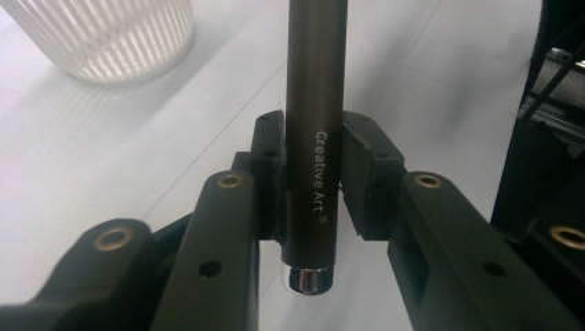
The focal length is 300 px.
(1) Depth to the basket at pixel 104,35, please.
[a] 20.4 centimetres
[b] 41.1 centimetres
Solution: [a]
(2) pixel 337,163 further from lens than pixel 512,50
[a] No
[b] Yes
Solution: [a]
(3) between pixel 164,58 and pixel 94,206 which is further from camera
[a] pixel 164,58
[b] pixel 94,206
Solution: [a]
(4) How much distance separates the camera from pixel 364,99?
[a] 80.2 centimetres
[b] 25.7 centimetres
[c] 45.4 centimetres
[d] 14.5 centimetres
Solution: [b]
